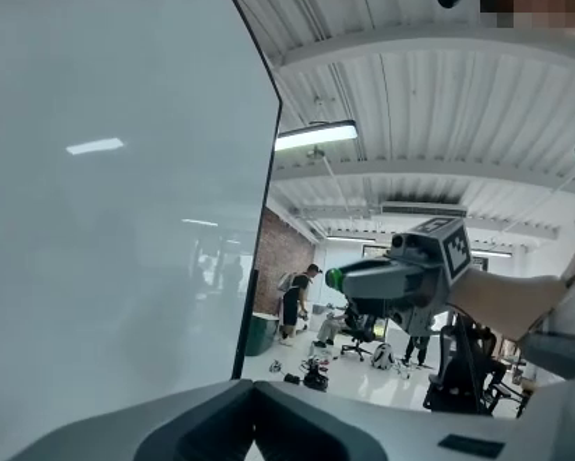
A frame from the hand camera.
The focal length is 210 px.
- Estimate the real-world distance between the spot at (331, 263) and the spot at (366, 165).
- distance from the spot at (331, 263) to the spot at (366, 165) is roughly 252.6 centimetres
- Give me the depth of the spot at (250, 207).
- The range from the camera to the spot at (250, 207) is 54.0 centimetres.
- dist the spot at (253, 186) to the spot at (250, 207)?
- Measured in 3D, the distance from the spot at (253, 186) to the spot at (250, 207) is 5.6 centimetres.
